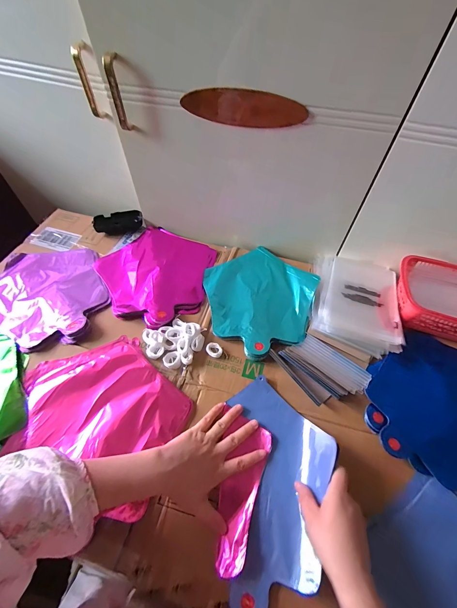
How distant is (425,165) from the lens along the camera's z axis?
1.843 ft

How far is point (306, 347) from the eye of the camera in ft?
1.58

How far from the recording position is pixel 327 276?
56.7cm

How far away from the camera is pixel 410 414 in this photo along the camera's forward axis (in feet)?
1.41

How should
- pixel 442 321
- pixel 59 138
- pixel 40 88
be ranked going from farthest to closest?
1. pixel 59 138
2. pixel 40 88
3. pixel 442 321

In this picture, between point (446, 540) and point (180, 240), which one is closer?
point (446, 540)

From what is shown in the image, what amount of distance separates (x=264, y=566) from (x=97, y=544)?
21.1 cm

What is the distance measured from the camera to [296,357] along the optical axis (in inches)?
18.24

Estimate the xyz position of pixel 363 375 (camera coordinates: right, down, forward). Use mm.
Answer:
(221, 118, 449)

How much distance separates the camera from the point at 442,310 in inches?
22.85

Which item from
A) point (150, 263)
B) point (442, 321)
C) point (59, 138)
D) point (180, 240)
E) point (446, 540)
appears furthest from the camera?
point (59, 138)

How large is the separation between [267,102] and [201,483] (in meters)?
0.55

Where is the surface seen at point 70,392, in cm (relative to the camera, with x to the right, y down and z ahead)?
(-25.3, 14.2, 43.9)

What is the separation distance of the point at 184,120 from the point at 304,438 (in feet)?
1.92

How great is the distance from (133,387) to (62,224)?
20.00 inches

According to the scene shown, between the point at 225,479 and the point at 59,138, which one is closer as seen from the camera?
the point at 225,479

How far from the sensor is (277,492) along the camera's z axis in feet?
1.23

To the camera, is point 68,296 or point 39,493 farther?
point 68,296

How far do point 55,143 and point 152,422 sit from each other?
1.01 m

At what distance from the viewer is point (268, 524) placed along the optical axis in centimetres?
35.6

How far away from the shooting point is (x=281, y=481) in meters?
0.38

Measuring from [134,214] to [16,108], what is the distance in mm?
528

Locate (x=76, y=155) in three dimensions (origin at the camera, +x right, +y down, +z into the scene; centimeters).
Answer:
(-55.6, -54.3, 99.7)
